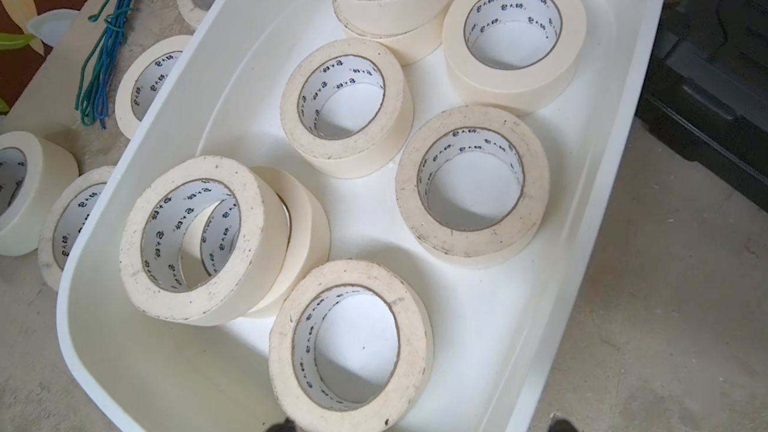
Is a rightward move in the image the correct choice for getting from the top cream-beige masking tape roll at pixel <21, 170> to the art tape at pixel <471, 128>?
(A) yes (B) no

(A) yes

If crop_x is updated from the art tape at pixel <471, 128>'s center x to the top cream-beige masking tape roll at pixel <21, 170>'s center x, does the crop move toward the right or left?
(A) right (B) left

(B) left

